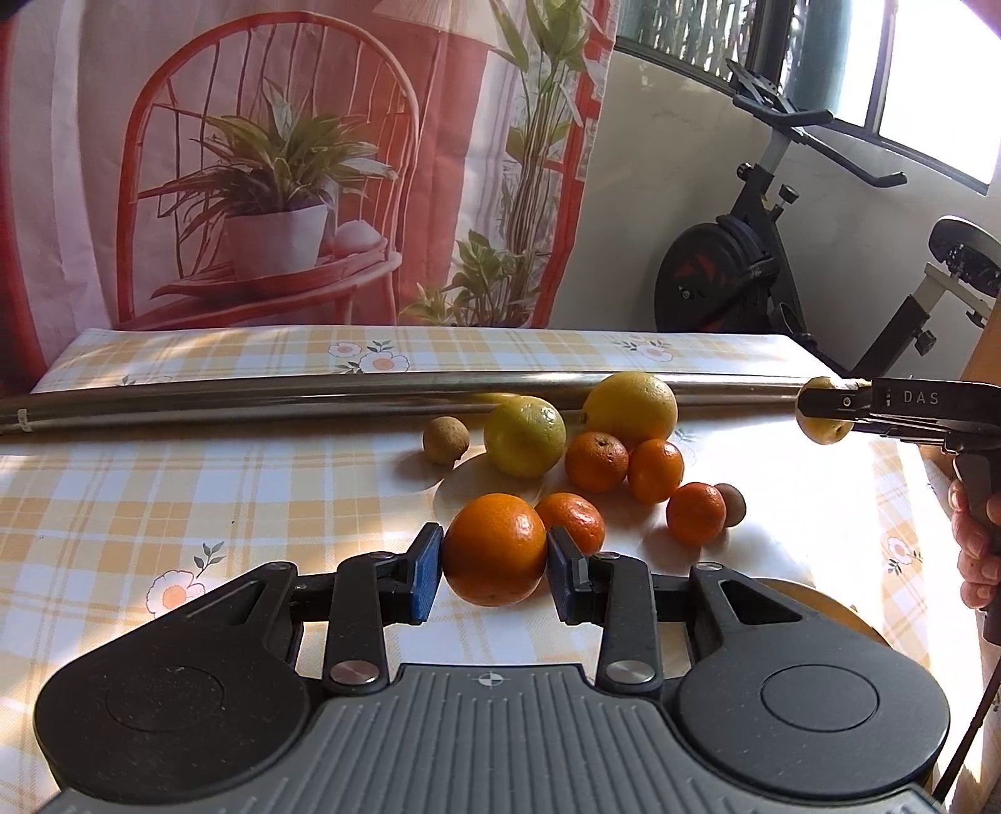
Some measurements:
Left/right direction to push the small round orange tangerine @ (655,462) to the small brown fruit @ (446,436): left.
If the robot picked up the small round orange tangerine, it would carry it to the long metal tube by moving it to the left in the frame.
